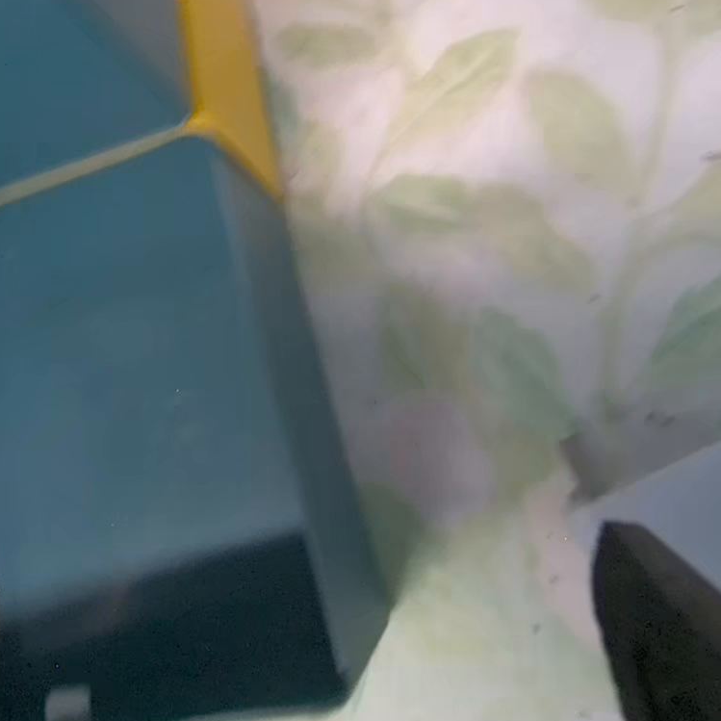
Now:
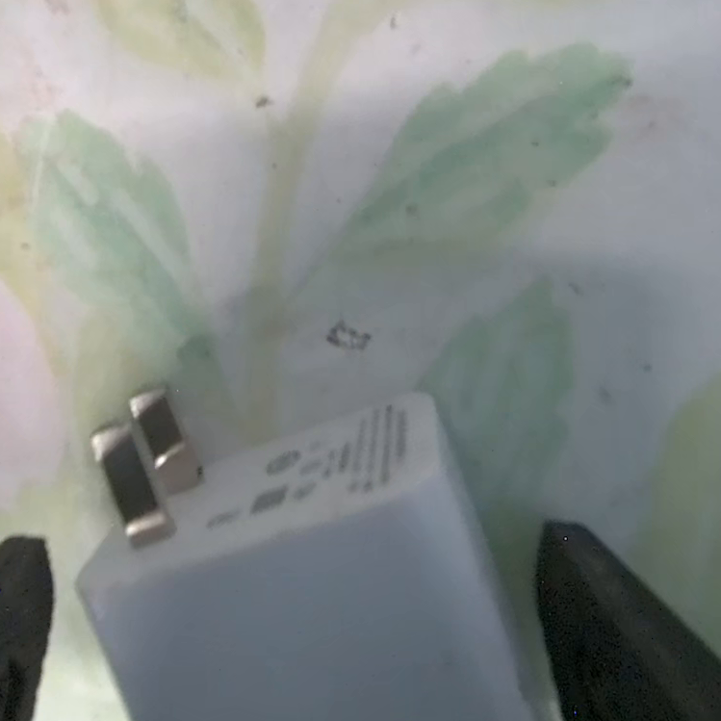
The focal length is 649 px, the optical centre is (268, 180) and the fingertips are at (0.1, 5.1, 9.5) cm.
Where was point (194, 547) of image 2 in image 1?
[634, 506]
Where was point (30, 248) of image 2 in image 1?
[467, 376]
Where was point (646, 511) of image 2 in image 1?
out of view
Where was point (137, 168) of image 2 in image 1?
[527, 333]
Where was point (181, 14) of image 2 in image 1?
[546, 259]
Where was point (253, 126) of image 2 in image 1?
[590, 310]
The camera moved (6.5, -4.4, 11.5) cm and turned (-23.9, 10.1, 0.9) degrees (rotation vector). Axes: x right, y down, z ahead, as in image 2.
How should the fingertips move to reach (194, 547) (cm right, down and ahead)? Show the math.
Match in image 1: (634, 506)
Lens distortion: small
Corrected for the turn = (634, 506) rotated by (23.9, -10.1, -0.9) degrees = (469, 196)
Disparity in y = 196 - 547 = -351 px
Pixels from centre = 196 - 180 = 16 px
Depth = (focal length · move down - pixels from centre · move ahead) / disparity = (649 · (-4.4) - 16 · 11.5) / (-351) = (-2855.6 - 184) / (-351) = -3039.6 / (-351) = 8.7 cm
Right of the camera ≈ -1.0 cm
Down from the camera ≈ 4.6 cm
Offset = (right, down, depth) - fingertips = (-1.0, 4.6, 8.7) - (0.1, 5.1, 9.5) = (-1.1, -0.5, -0.8) cm
Is that point where the fingertips would close? yes
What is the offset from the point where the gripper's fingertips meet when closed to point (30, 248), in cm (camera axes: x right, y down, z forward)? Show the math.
Match in image 1: (467, 376)
Lens distortion: small
Corrected for the turn = (467, 376) rotated by (23.9, -10.1, -0.9) degrees = (342, 95)
Disparity in x = 342 - 30 = 312 px
Pixels from centre = 342 - 268 = 74 px
Depth = (focal length · move right - pixels from centre · move ahead) / disparity = (649 · 6.5 - 74 · 11.5) / 312 = (4218.5 - 851) / 312 = 3367.5 / 312 = 10.8 cm
Right of the camera = (x - centre x) · depth / focal length = (30 - 268) · 10.8 / 649 = -4.0 cm
Down from the camera = (y - centre y) · depth / focal length = (248 - 180) · 10.8 / 649 = 1.1 cm
Offset = (right, down, depth) - fingertips = (-4.0, 1.1, 10.8) - (0.1, 5.1, 9.5) = (-4.1, -4.0, 1.3) cm
Is that point where the fingertips would close? no
